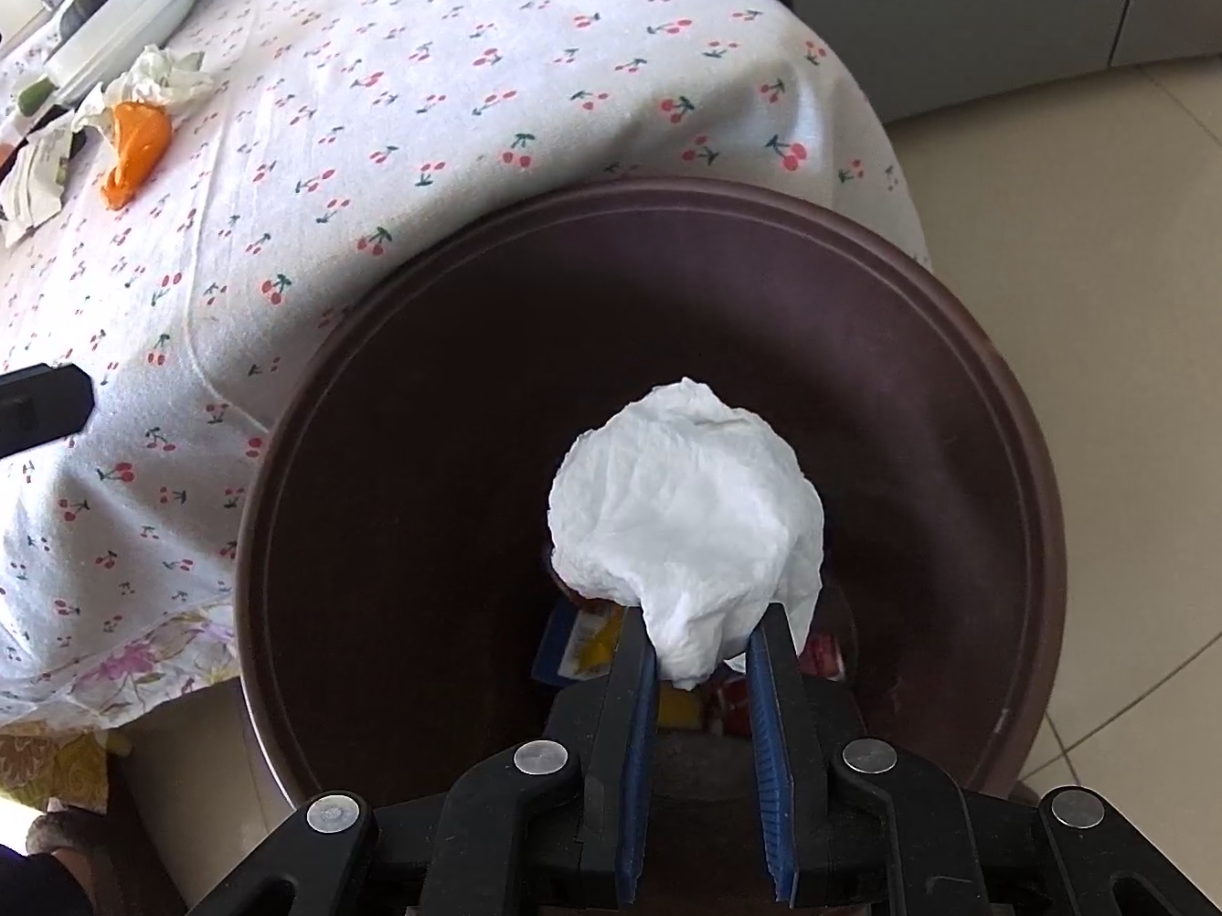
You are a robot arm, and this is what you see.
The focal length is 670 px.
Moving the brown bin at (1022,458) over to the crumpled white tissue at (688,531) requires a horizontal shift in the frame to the left.
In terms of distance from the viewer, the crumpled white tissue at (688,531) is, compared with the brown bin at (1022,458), closer.
